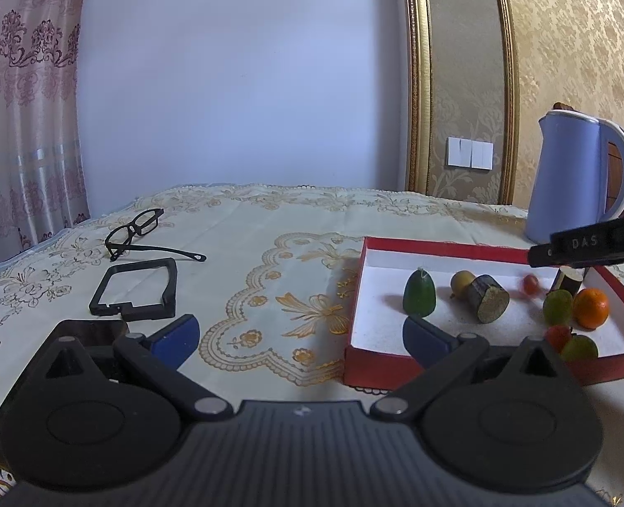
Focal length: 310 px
Q: How far are point (441, 293) and the red box at (435, 248) from each other?
(A) 63 mm (B) 29 mm (C) 13 mm (D) 136 mm
A: A
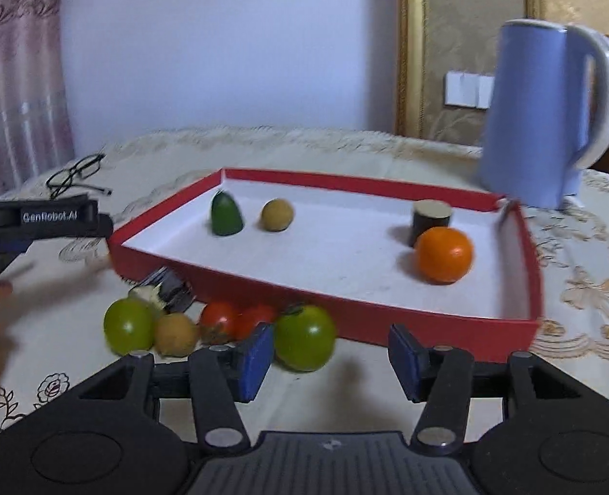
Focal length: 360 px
Q: How far are the blue kettle at (545, 115) and the red-walled white tray at (470, 333) from each other?
(A) 315 mm (B) 493 mm
A: A
